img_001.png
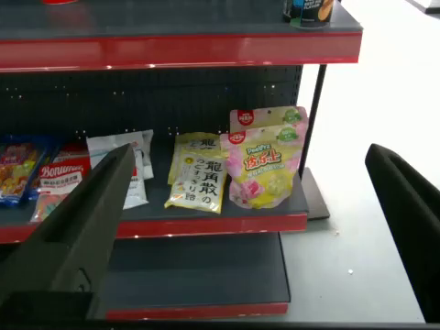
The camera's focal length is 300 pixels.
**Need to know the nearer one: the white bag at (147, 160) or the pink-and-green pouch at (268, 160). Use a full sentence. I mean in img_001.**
Looking at the white bag at (147, 160) and the pink-and-green pouch at (268, 160), what sits nearer the lens is the pink-and-green pouch.

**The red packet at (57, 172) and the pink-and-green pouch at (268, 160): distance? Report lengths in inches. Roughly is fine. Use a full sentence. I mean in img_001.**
The estimated distance from the pink-and-green pouch at (268, 160) to the red packet at (57, 172) is 20 inches.

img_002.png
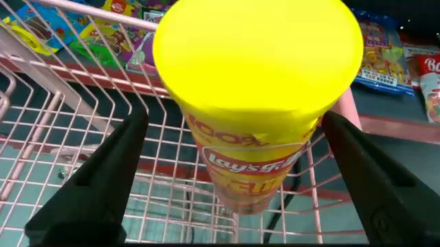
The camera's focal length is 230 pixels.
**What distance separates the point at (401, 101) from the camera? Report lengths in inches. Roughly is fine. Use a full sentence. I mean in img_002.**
Along the camera's viewing axis, the point at (401, 101) is 18 inches out.

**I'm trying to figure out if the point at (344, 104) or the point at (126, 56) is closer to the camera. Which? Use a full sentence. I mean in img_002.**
Of the point at (344, 104) and the point at (126, 56), the lower depth value goes to the point at (344, 104).

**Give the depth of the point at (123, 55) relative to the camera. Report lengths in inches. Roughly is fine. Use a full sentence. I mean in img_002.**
The estimated depth of the point at (123, 55) from the camera is 17 inches.

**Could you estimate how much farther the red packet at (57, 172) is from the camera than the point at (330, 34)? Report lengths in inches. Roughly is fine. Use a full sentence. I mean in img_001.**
The range offset of the red packet at (57, 172) beyond the point at (330, 34) is 13 inches.

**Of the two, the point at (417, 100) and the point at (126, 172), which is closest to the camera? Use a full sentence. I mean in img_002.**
Of the two, the point at (417, 100) and the point at (126, 172), the one nearest the camera is the point at (126, 172).

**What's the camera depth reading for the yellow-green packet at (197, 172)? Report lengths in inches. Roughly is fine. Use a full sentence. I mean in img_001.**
The camera is separated from the yellow-green packet at (197, 172) by 29 inches.

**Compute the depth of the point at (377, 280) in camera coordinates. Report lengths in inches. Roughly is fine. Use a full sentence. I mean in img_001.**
The camera is separated from the point at (377, 280) by 45 inches.

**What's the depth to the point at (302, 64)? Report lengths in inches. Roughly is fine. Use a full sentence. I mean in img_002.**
The distance between the camera and the point at (302, 64) comes out to 3 inches.

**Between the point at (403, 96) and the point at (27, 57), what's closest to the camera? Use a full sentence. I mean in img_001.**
Weighing the point at (403, 96) against the point at (27, 57) for camera distance, the nearer is the point at (27, 57).

